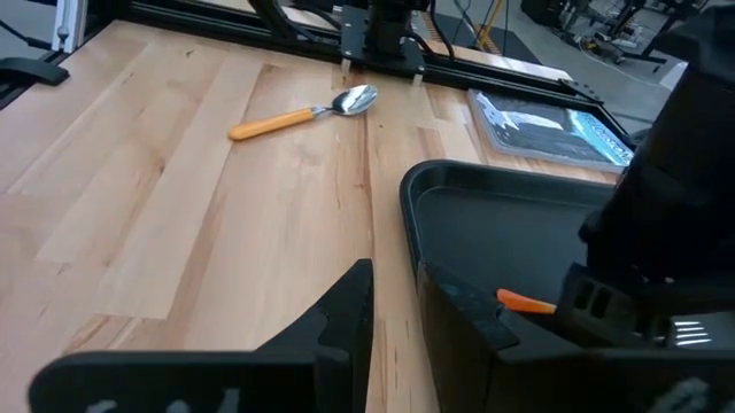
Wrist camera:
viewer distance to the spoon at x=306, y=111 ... 41.0 centimetres
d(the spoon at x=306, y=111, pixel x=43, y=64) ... 26.5 centimetres
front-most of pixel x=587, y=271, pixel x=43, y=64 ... pixel x=587, y=271
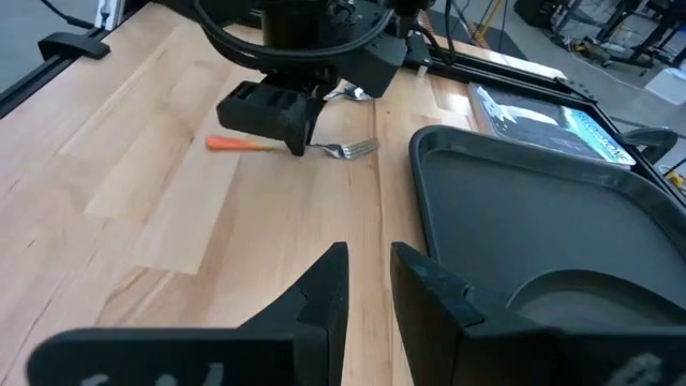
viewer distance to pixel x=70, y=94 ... 32.6 centimetres
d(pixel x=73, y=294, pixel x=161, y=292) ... 4.9 centimetres
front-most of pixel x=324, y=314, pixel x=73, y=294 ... pixel x=324, y=314
